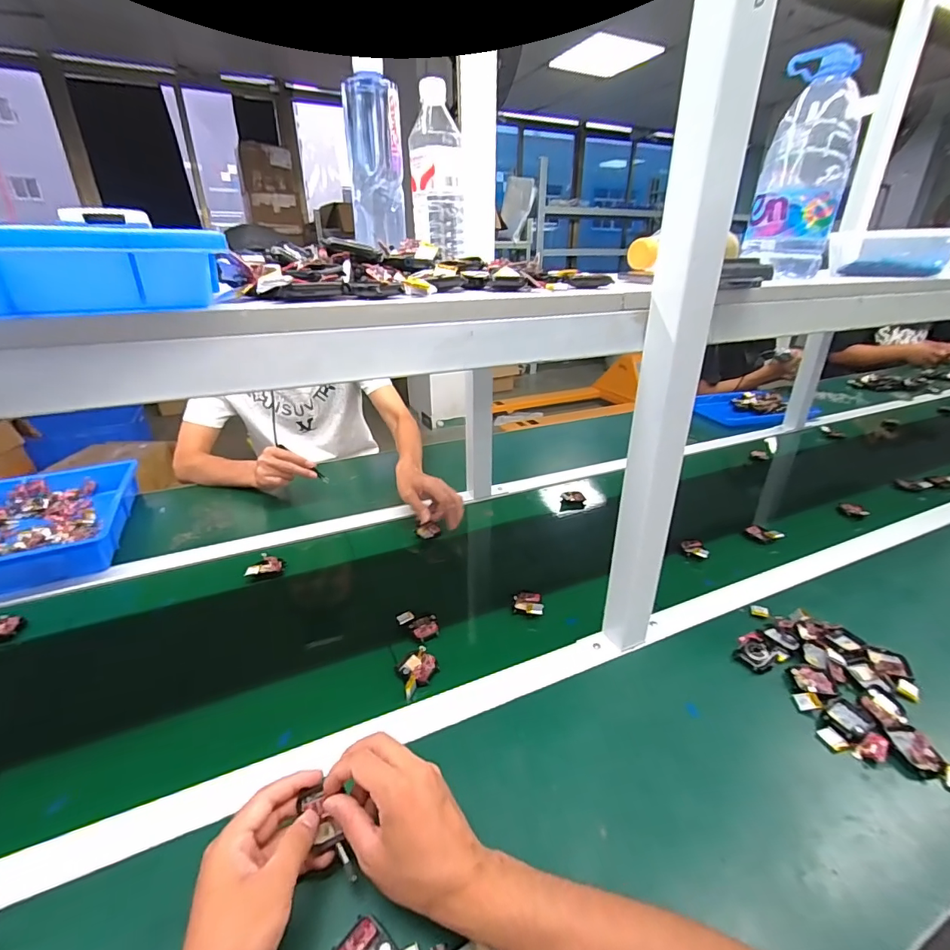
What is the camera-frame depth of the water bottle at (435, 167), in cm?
60.8
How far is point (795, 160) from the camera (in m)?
0.55
